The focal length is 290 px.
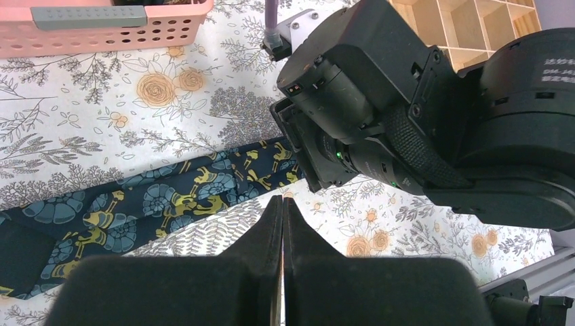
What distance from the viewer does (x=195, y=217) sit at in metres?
0.312

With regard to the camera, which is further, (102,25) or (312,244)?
(102,25)

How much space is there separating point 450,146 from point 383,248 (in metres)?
0.301

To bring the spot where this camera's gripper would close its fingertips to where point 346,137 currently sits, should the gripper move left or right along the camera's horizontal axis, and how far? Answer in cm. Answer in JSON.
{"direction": "right", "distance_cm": 3.6}

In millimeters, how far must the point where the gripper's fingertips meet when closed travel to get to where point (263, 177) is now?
202

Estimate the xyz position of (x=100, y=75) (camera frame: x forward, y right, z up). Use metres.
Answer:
(0.303, -0.198, 0.095)

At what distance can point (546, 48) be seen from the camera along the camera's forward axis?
12.7 cm

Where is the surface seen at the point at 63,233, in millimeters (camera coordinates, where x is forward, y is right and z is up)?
(263, -206, -61)

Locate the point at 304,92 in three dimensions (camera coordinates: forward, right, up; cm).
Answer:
(15.1, 0.8, 3.8)

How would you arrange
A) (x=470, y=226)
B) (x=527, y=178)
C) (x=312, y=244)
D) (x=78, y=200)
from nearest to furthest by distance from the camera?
(x=312, y=244), (x=527, y=178), (x=78, y=200), (x=470, y=226)

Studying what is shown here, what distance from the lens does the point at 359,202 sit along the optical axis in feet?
1.360

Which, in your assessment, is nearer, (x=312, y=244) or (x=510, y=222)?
(x=312, y=244)

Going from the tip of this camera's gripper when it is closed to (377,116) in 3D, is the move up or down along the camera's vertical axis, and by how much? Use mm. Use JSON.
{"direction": "up", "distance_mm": 45}

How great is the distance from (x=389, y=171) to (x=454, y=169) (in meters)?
0.041

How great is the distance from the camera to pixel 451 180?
0.453 ft

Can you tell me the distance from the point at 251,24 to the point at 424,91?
0.311m

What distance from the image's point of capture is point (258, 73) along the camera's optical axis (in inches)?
14.98

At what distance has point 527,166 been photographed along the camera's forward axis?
116 millimetres

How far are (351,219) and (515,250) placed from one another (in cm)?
38.2

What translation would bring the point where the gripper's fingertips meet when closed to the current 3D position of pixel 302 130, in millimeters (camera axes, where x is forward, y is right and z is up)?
(107, 14, 50)

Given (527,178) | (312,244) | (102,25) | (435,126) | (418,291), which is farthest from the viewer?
(102,25)

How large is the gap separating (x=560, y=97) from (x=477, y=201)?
0.168ft

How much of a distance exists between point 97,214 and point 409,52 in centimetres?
29.4

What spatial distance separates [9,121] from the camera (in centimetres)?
26.6

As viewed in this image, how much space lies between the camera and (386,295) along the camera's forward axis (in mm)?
31

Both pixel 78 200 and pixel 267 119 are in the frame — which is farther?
pixel 267 119

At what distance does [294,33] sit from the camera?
22.9 centimetres
